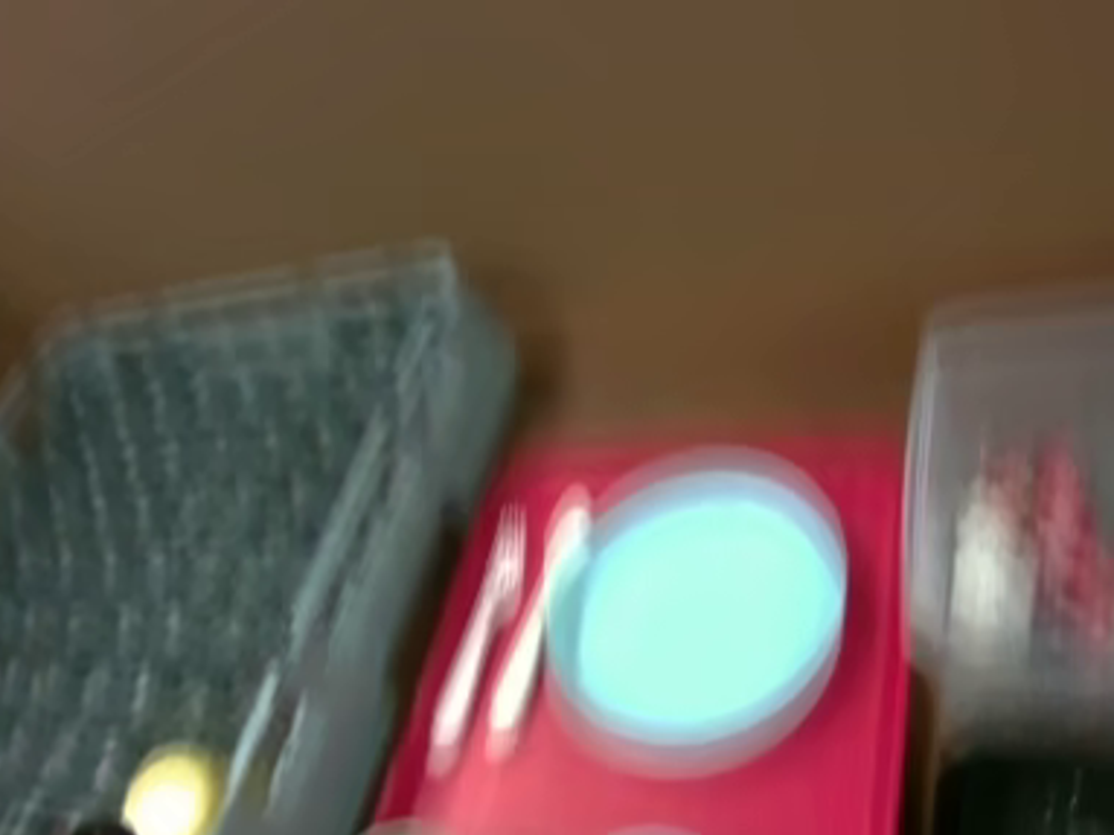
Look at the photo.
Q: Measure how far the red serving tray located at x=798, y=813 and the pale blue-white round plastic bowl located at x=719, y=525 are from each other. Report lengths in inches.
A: 7in
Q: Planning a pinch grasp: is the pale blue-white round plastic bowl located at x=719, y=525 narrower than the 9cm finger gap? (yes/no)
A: no
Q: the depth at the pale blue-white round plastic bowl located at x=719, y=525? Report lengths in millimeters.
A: 600mm
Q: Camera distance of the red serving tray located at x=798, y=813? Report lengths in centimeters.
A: 49cm
